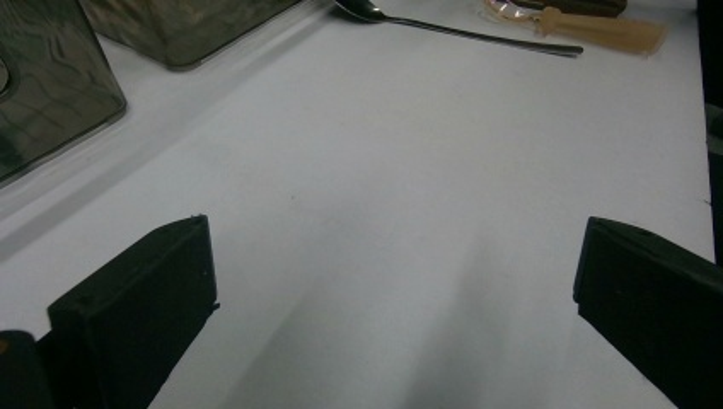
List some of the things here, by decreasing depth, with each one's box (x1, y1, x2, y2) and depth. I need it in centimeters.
wrapped wooden-handled utensil: [484, 0, 667, 55]; 25.0 cm
dark brown object: [82, 0, 300, 70]; 18.5 cm
dark brown object: [0, 0, 126, 181]; 14.4 cm
dark brown object: [575, 218, 723, 409]; 6.9 cm

